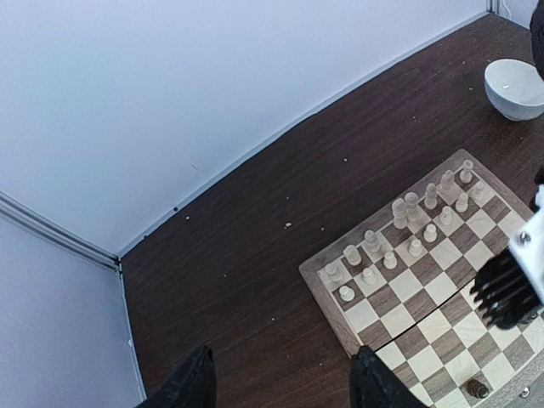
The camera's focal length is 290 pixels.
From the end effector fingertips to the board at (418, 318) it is two hundred forty-five millimetres.
